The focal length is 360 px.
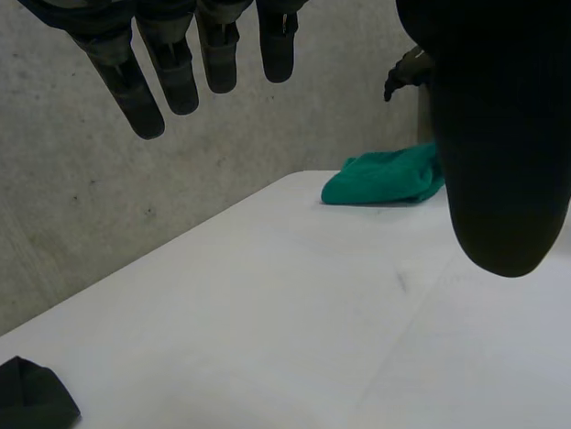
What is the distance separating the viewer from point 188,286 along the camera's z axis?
0.533 meters

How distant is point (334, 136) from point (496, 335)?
36.61 inches

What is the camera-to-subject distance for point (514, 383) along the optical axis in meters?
0.262

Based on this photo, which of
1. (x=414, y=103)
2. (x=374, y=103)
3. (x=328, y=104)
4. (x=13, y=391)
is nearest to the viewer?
(x=13, y=391)

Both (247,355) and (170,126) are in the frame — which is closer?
(247,355)

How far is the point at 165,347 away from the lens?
0.409 meters

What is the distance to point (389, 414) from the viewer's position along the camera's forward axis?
265 millimetres

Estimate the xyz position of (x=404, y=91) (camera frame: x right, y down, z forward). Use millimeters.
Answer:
(508, -527, 1528)

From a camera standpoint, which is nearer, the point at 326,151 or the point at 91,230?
the point at 91,230

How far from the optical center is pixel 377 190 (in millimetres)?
618

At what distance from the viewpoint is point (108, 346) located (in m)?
0.442

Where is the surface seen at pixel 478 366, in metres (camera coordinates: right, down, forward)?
(0.156, 0.122, 0.284)

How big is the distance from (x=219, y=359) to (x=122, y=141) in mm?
477

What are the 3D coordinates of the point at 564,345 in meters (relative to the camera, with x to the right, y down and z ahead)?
(0.223, 0.105, 0.283)

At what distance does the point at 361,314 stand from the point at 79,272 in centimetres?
50.8

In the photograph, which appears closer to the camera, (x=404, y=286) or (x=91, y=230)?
(x=404, y=286)

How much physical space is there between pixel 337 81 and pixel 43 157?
874 mm

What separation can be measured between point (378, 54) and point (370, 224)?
3.298ft

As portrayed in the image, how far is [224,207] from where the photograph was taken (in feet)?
2.811

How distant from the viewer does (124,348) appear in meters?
0.428

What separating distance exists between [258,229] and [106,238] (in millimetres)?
277

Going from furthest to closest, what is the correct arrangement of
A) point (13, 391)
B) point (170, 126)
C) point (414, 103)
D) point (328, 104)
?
point (414, 103), point (328, 104), point (170, 126), point (13, 391)

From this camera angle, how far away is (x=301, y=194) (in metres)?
0.806
